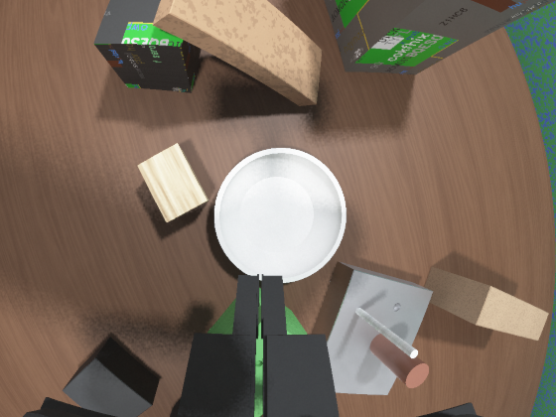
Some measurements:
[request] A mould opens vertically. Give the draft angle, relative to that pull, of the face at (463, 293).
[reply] 0°
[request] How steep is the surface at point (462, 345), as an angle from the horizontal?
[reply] 0°
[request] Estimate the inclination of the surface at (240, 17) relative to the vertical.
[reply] 49°
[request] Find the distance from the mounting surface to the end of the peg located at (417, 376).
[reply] 5.1 cm
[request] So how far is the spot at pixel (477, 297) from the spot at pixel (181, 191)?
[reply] 22.2 cm
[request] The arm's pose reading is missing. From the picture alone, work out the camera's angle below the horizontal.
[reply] 78°
